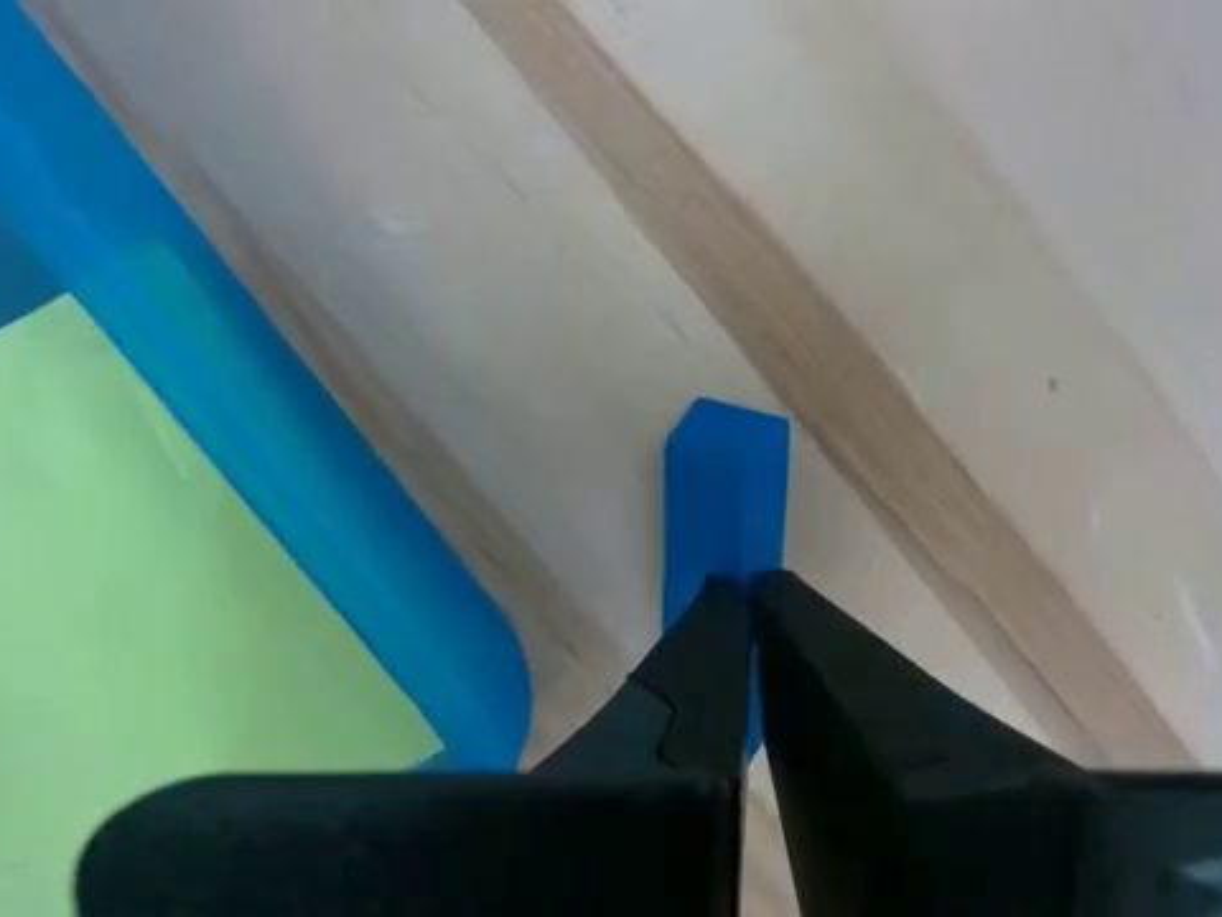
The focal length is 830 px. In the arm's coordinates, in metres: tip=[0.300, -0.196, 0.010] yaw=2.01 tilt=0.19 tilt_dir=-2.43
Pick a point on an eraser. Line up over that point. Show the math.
Eraser: at (726, 520)
Going straight down, the gripper lands at: (745, 577)
Error right in the picture ≈ -0.003 m
Error up in the picture ≈ 0.012 m
Picture right, in the arm's axes = (cos(yaw), sin(yaw)) = (cos(2.01), sin(2.01)) = (-0.425, 0.905)
Picture up, in the arm's axes = (-sin(yaw), cos(yaw)) = (-0.905, -0.425)
Move = error right × picture right + error up × picture up = -0.003 × (-0.425, 0.905) + 0.012 × (-0.905, -0.425) = (-0.010, -0.008) m
Target = tip + move = (0.300, -0.196) + (-0.010, -0.008) = (0.290, -0.204) m
Distance to move = √((-0.010)² + (-0.008)²) = 0.013 m
Lined up already (within 0.02 m)? 0.013 < 0.02, so yes
